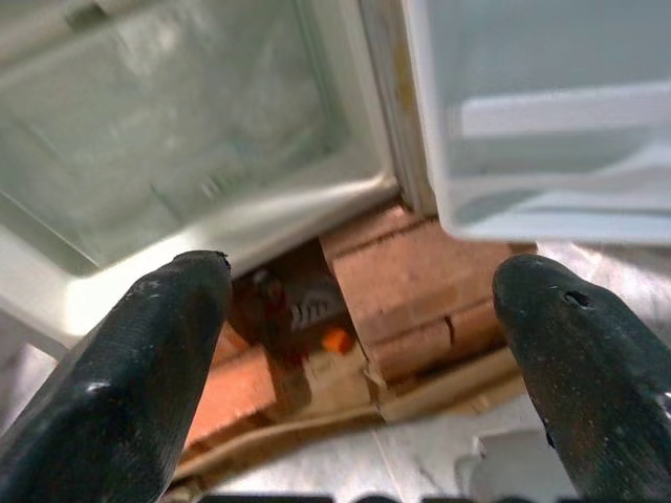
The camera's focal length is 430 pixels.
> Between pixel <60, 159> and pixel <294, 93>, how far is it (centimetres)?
25.7 centimeters.
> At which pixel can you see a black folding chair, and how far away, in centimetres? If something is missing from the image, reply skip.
skip
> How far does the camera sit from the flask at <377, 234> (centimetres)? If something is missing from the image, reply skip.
skip
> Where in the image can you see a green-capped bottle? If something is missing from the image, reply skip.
skip
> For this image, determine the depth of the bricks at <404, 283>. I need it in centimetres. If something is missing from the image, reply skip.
46.1 centimeters.
